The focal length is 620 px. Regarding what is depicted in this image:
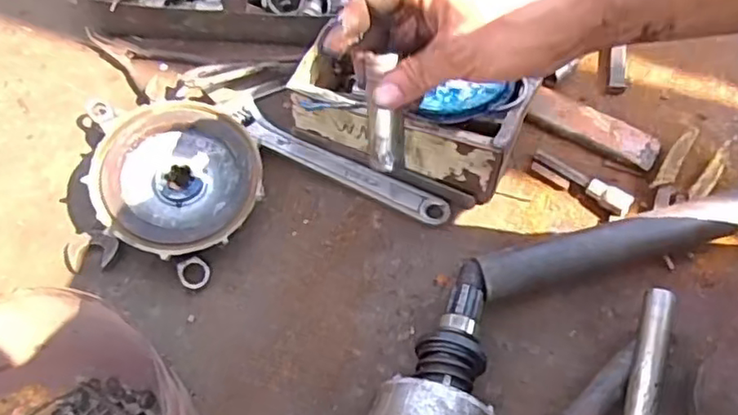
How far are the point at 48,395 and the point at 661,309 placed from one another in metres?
0.484

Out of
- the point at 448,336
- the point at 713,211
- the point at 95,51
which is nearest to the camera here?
the point at 448,336

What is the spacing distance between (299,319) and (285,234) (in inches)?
3.33

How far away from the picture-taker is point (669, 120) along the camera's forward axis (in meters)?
0.625

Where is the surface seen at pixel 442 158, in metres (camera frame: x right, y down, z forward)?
(0.065, -0.043, 0.547)

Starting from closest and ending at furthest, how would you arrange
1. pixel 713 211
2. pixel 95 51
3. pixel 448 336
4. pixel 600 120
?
1. pixel 448 336
2. pixel 713 211
3. pixel 600 120
4. pixel 95 51

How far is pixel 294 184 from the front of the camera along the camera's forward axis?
1.987ft

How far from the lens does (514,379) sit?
1.621 feet

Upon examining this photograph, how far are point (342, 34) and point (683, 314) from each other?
366 millimetres

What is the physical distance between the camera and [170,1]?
663 mm

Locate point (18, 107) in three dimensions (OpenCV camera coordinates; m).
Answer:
(-0.370, -0.106, 0.654)

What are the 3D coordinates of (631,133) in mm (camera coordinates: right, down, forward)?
(255, -72, 602)

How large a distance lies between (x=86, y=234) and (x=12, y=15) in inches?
14.08

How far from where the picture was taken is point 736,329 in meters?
0.511

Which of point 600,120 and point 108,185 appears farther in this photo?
point 600,120

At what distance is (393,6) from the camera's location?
1.287ft

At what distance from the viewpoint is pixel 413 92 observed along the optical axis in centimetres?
39.5

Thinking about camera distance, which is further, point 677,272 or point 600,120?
point 600,120

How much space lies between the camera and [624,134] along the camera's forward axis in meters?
0.602

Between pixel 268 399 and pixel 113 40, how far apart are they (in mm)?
436

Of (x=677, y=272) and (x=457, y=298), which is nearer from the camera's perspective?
(x=457, y=298)

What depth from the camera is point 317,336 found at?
51.8 centimetres

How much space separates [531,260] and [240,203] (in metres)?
0.254
